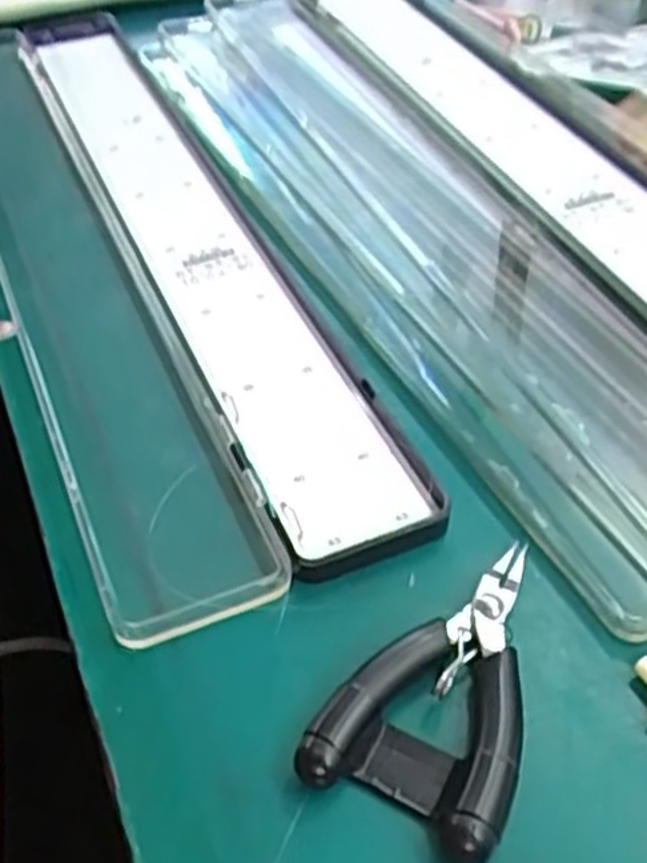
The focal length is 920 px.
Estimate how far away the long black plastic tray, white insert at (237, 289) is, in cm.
41.0
